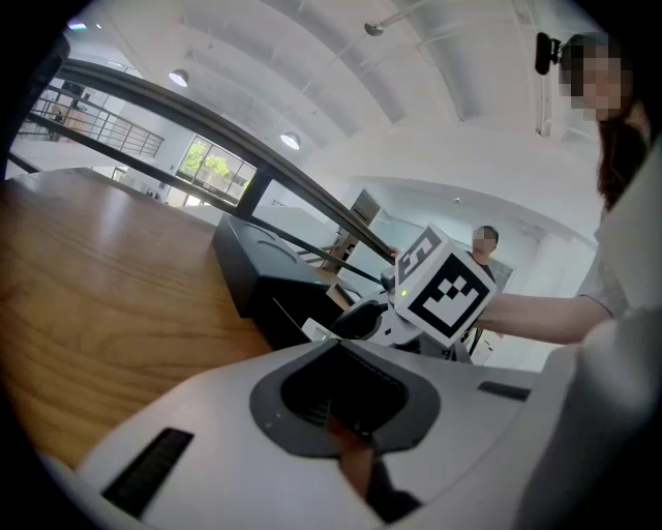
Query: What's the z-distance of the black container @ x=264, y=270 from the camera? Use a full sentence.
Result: The range from the camera to the black container @ x=264, y=270 is 17.5 cm.
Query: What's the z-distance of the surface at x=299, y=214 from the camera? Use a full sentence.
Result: The range from the camera to the surface at x=299, y=214 is 228.1 cm.
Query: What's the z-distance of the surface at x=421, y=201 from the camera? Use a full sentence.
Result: The range from the camera to the surface at x=421, y=201 is 321.5 cm.
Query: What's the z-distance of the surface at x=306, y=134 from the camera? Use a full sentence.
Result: The range from the camera to the surface at x=306, y=134 is 390.8 cm.
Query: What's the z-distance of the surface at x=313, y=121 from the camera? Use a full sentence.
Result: The range from the camera to the surface at x=313, y=121 is 329.8 cm.
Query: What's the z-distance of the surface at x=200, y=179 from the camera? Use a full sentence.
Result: The range from the camera to the surface at x=200, y=179 is 367.8 cm.
